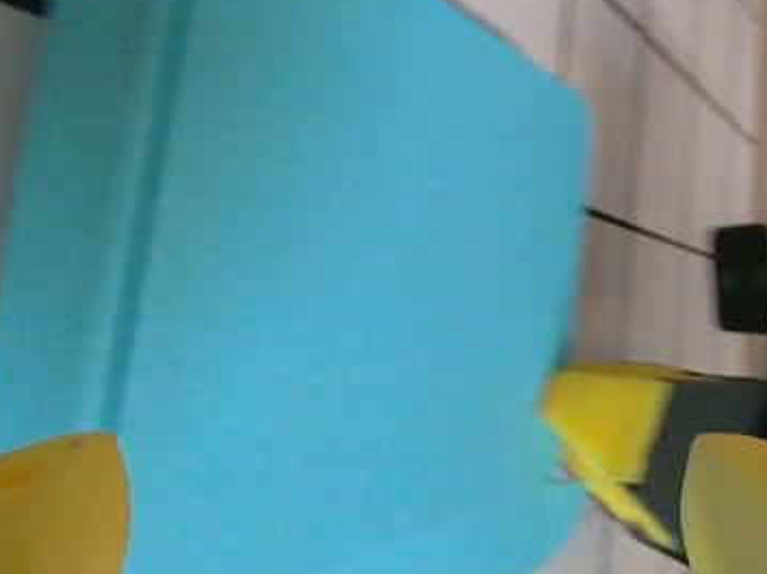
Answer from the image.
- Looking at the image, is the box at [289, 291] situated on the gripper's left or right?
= left
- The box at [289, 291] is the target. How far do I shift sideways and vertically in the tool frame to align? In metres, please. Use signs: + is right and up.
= [-0.021, -0.022]
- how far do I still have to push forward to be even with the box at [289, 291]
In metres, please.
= 0.067
